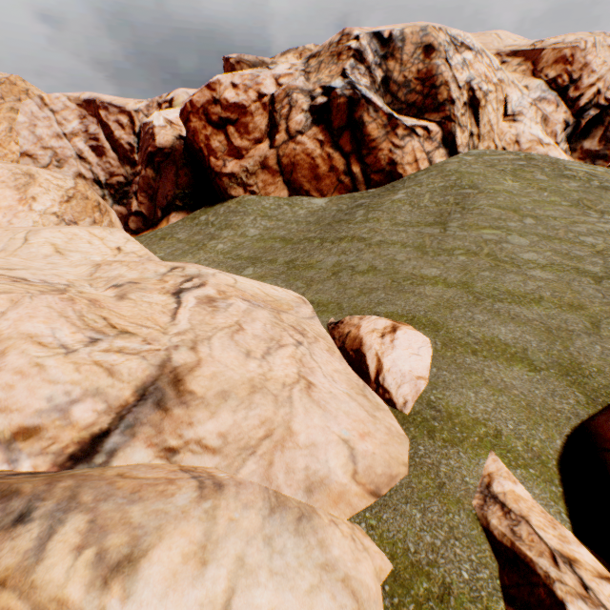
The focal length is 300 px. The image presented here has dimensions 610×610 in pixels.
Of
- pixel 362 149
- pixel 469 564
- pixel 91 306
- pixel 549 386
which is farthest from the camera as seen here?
pixel 362 149

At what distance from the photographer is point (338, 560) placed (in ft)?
13.4

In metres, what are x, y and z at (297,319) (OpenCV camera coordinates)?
(-0.24, 0.50, 10.27)

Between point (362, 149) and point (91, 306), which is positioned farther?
point (362, 149)

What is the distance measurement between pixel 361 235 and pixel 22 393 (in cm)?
1569

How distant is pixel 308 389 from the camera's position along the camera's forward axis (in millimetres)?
6691

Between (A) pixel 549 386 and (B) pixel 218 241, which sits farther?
(B) pixel 218 241

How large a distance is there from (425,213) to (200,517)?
1910 centimetres

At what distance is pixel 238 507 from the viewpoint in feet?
13.8

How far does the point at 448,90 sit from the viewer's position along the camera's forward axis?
27.0m

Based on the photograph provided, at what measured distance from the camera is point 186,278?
10.0 m

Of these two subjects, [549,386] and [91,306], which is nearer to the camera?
[549,386]

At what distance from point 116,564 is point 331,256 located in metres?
14.4

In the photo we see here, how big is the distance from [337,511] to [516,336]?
676 cm

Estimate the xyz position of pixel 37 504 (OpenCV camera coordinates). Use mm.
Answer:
(-3094, 2311, 3529)

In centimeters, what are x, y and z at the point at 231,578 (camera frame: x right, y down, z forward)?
(-81, 298, 333)

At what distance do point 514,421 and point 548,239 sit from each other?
11.4m

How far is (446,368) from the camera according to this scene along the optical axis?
301 inches

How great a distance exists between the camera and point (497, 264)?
12359mm

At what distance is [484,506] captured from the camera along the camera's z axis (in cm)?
477

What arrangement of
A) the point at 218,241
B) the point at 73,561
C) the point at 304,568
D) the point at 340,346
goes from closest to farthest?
1. the point at 73,561
2. the point at 304,568
3. the point at 340,346
4. the point at 218,241

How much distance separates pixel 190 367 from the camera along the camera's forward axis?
654 centimetres

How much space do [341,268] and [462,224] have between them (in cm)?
733
